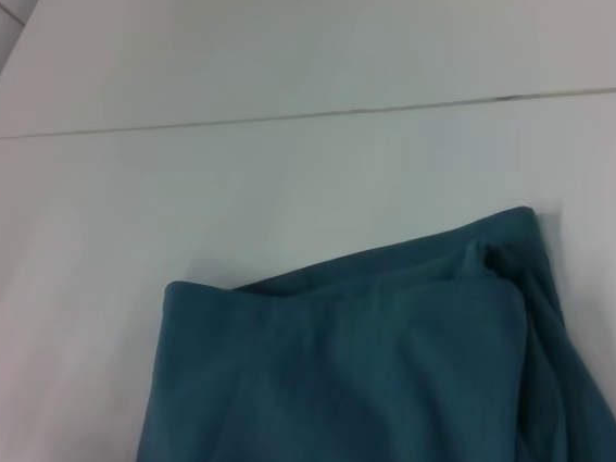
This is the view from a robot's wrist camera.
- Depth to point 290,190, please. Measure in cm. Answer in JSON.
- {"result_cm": 50.0}
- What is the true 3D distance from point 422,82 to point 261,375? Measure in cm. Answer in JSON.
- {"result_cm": 23.7}
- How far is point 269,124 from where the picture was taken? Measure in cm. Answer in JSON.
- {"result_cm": 54.9}
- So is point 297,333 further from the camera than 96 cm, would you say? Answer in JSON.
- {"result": false}
